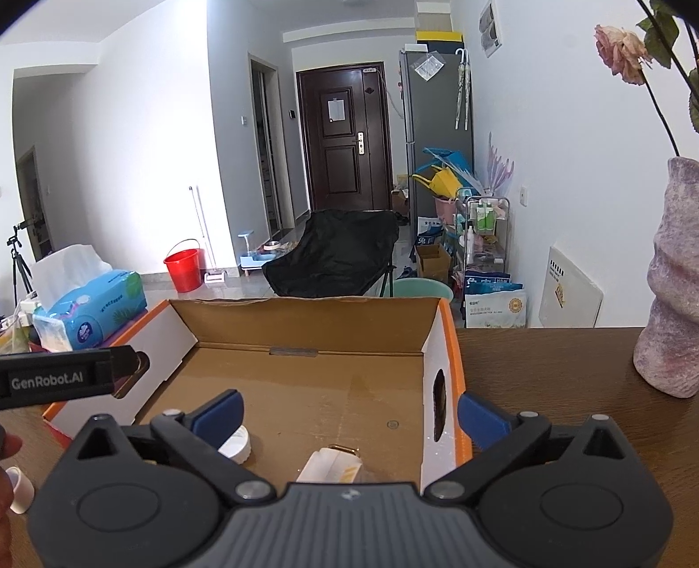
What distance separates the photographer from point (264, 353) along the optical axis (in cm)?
36.5

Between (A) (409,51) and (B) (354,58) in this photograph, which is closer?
(A) (409,51)

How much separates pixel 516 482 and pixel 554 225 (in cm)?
131.2

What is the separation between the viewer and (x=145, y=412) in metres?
0.28

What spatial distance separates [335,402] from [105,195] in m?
3.44

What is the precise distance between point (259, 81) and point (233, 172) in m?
1.38

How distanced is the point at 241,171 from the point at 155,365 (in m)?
2.77

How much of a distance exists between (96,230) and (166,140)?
1.39 meters

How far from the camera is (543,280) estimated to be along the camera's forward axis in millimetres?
1195

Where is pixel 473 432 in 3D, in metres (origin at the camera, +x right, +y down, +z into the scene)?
(0.046, 0.055, 0.108)

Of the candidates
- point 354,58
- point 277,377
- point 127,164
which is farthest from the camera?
point 354,58

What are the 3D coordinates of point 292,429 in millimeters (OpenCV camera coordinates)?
(-50, 124, 261)

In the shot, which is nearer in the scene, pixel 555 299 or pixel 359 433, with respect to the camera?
pixel 359 433

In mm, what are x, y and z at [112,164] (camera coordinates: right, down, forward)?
(-2230, -1197, 2384)

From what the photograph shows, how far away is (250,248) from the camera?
9.110ft

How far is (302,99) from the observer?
3975 millimetres

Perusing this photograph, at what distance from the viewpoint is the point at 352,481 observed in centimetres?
16.8

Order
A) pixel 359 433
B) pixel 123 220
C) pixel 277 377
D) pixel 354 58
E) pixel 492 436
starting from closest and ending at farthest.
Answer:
pixel 492 436, pixel 359 433, pixel 277 377, pixel 123 220, pixel 354 58

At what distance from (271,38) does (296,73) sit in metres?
0.77

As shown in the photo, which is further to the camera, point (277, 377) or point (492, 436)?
point (277, 377)

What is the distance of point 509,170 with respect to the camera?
1.58m

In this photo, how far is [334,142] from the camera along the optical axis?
164.57 inches

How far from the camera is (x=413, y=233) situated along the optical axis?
2743 mm
